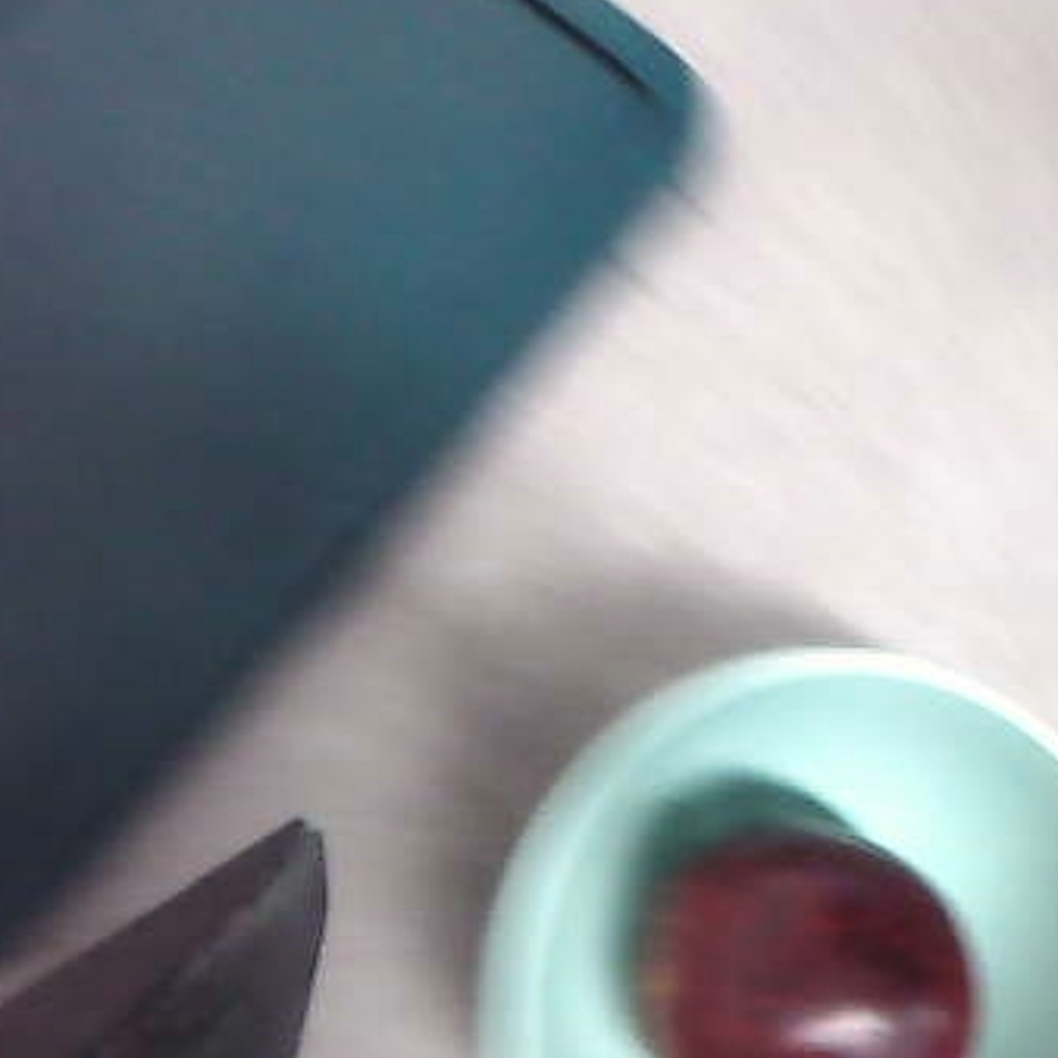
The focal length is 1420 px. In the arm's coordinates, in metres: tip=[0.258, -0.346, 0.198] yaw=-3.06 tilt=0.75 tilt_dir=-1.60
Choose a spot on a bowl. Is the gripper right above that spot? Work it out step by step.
Bowl: pixel (1034, 809)
Going straight down, the gripper lands at: (663, 973)
Offset right in the picture ~ 0.071 m
Offset up in the picture ~ 0.030 m
Picture right, in the arm's axes = (cos(yaw), sin(yaw)) = (cos(-3.06), sin(-3.06)) = (-0.997, -0.082)
Picture up, in the arm's axes = (-sin(yaw), cos(yaw)) = (0.082, -0.997)
Move = offset right * picture right + offset up * picture up = 0.071 * (-0.997, -0.082) + 0.030 * (0.082, -0.997) = (-0.068, -0.036) m
Target = tip + move = (0.258, -0.346) + (-0.068, -0.036) = (0.190, -0.382) m
Distance to move = sqrt((-0.068)**2 + (-0.036)**2) = 0.077 m
Lined up (within 0.02 m)? 0.077 >= 0.02, so no
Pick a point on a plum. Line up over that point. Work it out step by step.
Plum: pixel (806, 996)
Going straight down, the gripper lands at: (663, 973)
Offset right in the picture ~ 0.024 m
Offset up in the picture ~ -0.004 m
Picture right, in the arm's axes = (cos(yaw), sin(yaw)) = (cos(-3.06), sin(-3.06)) = (-0.997, -0.082)
Picture up, in the arm's axes = (-sin(yaw), cos(yaw)) = (0.082, -0.997)
Move = offset right * picture right + offset up * picture up = 0.024 * (-0.997, -0.082) + (-0.004) * (0.082, -0.997) = (-0.024, 0.002) m
Target = tip + move = (0.258, -0.346) + (-0.024, 0.002) = (0.234, -0.344) m
Distance to move = sqrt((-0.024)**2 + 0.002**2) = 0.024 m
Already lined up (within 0.02 m)? 0.024 >= 0.02, so no
